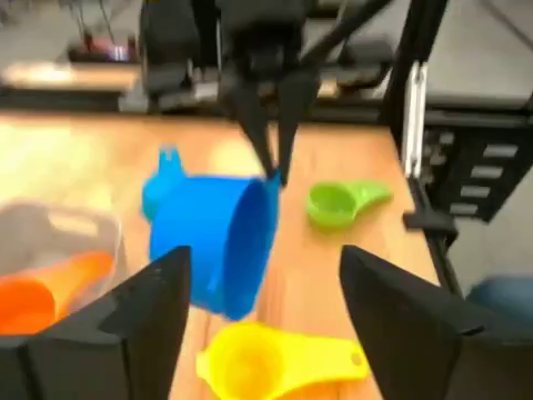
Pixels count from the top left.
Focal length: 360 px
1. Turn the image a quarter turn anticlockwise: which of the light blue cup at (213, 211) or the yellow cup at (260, 361) is then nearer the right-hand edge?
A. the yellow cup B. the light blue cup
A.
2. If a photographer sorted just the yellow cup at (260, 361) and the light blue cup at (213, 211) into near and far layers, would the light blue cup at (213, 211) go in the background or the foreground?
A. the background B. the foreground
B.
3. If this photo were flipped upside down, would the light blue cup at (213, 211) appear above the yellow cup at (260, 361)?
A. no B. yes
A.
